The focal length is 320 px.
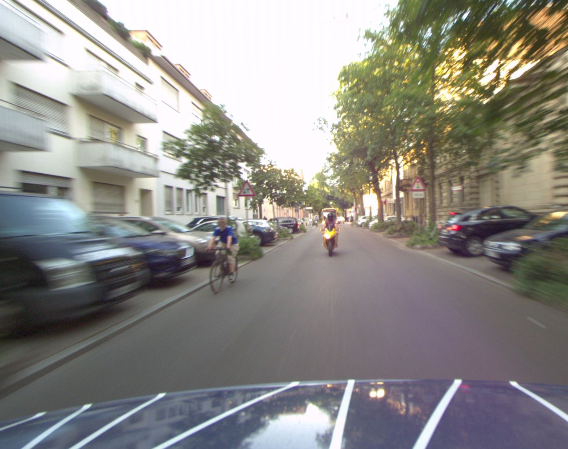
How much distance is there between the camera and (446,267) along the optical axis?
8.79 meters

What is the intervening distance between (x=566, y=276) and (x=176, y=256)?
7.72 meters

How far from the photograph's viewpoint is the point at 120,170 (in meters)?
14.7

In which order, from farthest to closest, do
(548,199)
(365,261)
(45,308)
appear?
(548,199) > (365,261) > (45,308)

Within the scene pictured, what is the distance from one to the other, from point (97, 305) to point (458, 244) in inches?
354

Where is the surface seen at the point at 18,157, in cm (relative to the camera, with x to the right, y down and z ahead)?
(-801, -213, 1203)

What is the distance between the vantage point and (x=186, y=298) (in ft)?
24.3

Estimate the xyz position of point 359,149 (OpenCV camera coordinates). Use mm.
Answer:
(4968, -4734, 19409)

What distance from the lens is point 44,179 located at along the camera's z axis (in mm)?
13057

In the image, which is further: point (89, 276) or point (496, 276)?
point (496, 276)

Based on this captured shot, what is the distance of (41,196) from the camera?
14.6m

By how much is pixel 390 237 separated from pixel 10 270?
1810cm

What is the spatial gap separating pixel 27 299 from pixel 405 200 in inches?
1643

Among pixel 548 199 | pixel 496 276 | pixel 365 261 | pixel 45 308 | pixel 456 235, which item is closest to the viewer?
pixel 45 308

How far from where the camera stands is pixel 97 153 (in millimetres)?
14034

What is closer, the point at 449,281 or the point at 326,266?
the point at 449,281

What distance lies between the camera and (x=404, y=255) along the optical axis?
11.7 meters

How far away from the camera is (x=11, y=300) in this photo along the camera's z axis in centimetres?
463

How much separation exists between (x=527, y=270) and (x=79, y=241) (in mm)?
7524

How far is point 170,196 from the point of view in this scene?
841 inches

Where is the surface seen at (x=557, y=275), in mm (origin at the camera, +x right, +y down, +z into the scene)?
(4483, 850, 4316)

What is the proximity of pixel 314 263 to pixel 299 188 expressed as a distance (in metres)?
23.7

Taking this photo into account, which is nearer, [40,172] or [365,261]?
[365,261]
